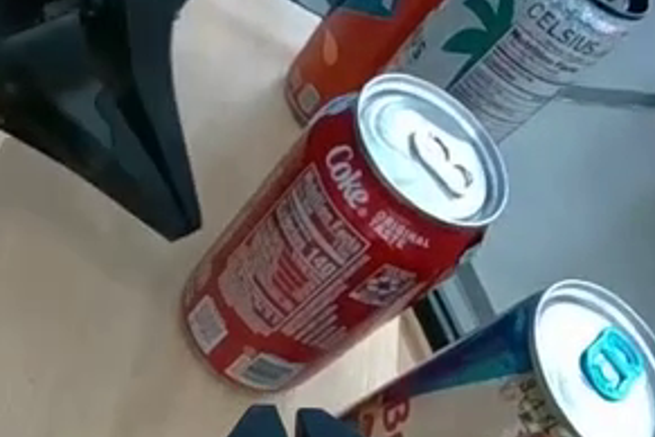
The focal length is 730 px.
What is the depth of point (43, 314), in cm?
27.1
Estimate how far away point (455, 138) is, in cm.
21.5
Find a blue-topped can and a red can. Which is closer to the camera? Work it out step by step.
Blue-topped can: at (536, 415), depth ≈ 17.3 cm
Red can: at (381, 199), depth ≈ 19.8 cm
Comparison: 17.3 < 19.8
Closer to the camera: blue-topped can
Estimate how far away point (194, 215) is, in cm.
24.0
